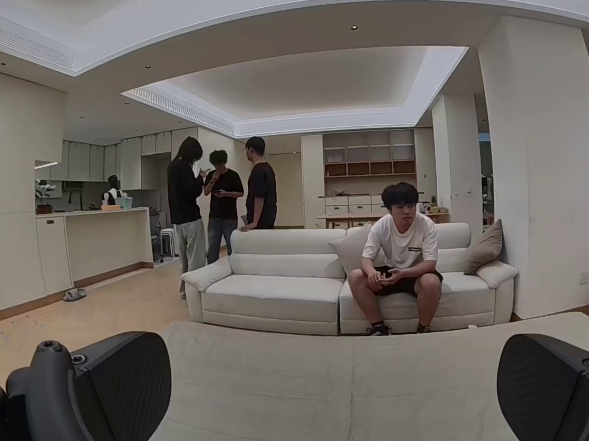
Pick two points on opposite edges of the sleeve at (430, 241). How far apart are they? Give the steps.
Real span ≈ 26.4 cm
Edge pixels: (430, 219), (430, 260)
Span in the image = 260 − 219 = 41 px
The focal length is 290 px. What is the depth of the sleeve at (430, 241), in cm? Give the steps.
Distance from the camera = focal length × real span ÷ span in the image = 290 × 26.4 ÷ 41 = 186.7 cm
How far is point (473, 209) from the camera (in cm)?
375.4
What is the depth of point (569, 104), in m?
1.678
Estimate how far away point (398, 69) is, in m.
3.751
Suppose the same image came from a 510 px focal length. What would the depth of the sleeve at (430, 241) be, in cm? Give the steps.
Distance from the camera = focal length × real span ÷ span in the image = 510 × 26.4 ÷ 41 = 328.4 cm
